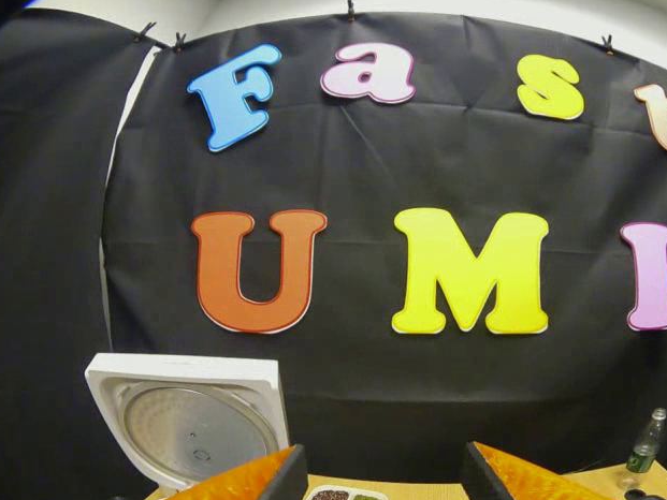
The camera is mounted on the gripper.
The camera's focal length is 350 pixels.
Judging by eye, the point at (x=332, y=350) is 0.685 meters from the camera.
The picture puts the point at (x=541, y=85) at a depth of 0.642 meters.
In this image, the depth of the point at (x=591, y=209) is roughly 0.599 meters.
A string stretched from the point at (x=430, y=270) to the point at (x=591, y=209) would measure 0.406 meters.
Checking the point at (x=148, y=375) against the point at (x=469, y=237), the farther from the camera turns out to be the point at (x=469, y=237).
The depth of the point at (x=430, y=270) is 0.679 meters.
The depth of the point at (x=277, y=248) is 0.739 meters.
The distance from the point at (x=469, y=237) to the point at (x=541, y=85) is 0.497 meters.
